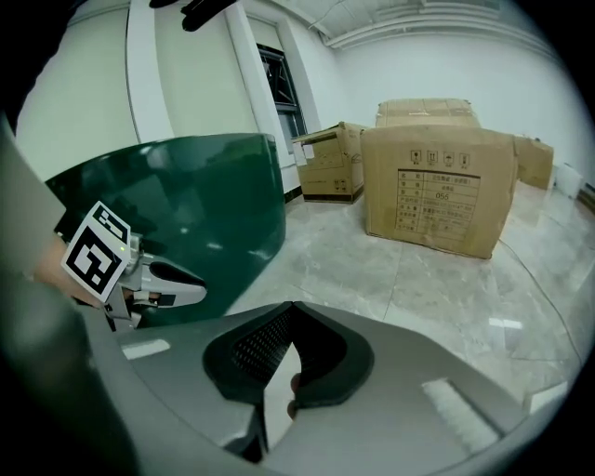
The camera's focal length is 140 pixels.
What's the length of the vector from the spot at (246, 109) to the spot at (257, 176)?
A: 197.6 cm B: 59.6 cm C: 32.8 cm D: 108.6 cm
D
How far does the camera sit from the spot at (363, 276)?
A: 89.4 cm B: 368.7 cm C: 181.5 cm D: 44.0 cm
D
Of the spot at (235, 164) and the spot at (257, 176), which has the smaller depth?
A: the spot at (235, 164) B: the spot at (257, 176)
A
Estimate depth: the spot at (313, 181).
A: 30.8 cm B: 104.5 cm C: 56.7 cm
B
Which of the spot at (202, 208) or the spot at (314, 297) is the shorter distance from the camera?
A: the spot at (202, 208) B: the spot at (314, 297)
A
